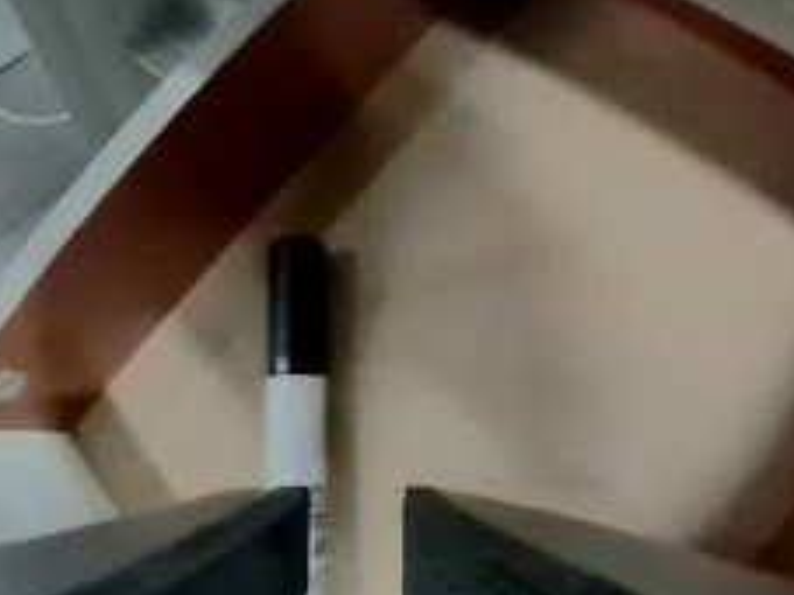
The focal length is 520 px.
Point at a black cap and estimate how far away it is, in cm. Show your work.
Location: (299, 260)
Endpoints: (297, 236), (297, 372)
Apparent size = 372 − 236 = 136 px
Actual size ≈ 3.8 cm
Depth = focal length × actual size / apparent size = 520 × 3.8 / 136 = 14.5 cm
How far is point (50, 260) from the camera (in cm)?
12.0
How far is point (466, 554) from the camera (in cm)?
8.1
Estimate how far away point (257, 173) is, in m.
0.16
